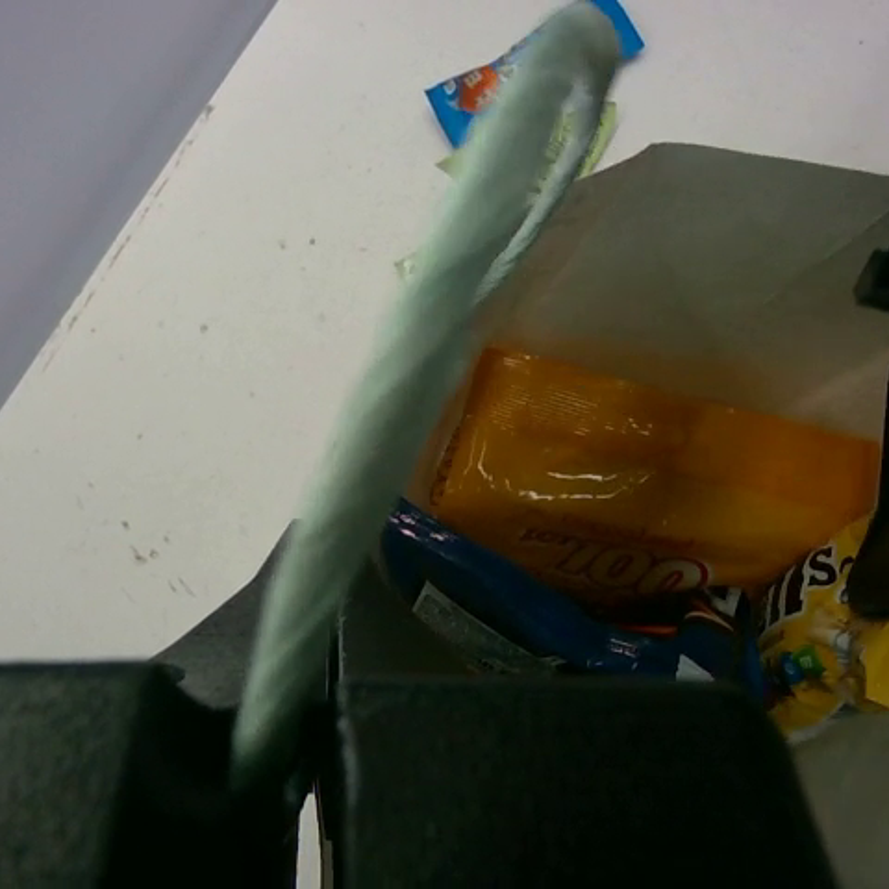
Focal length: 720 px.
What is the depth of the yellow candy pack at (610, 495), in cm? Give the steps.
Real span: about 11.2 cm
Endpoints: (445, 453), (811, 547)
Span in the image = sqrt((811 - 445)^2 + (547 - 453)^2) = 378 px
Distance from the camera = focal length * real span / span in the image = 720 * 11.2 / 378 = 21.3 cm
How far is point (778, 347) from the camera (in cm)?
18.6
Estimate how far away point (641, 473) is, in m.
0.223
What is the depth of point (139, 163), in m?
0.684
